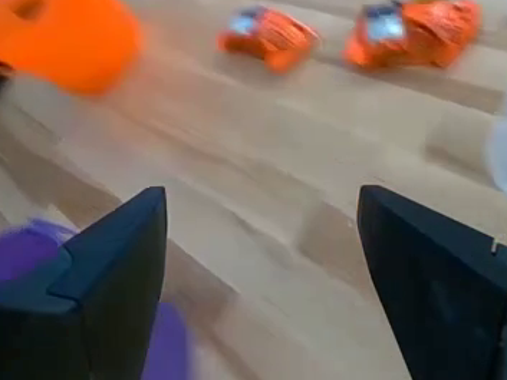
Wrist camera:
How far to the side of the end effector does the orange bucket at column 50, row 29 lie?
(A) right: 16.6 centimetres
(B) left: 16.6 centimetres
B
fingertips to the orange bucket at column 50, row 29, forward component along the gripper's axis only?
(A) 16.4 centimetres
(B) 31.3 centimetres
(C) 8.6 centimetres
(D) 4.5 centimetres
B
